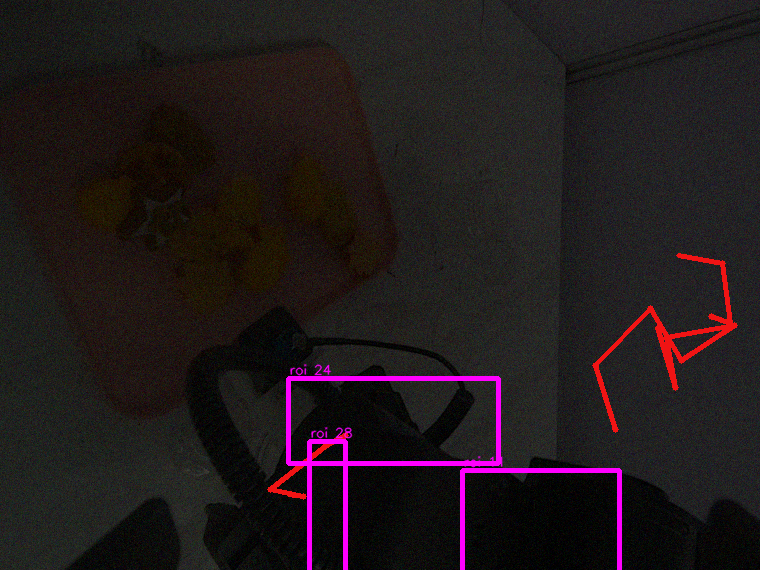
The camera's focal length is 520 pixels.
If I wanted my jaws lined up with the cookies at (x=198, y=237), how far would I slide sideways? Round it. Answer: 19 centimeters left
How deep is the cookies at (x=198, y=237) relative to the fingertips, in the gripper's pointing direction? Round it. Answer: ~29 centimeters
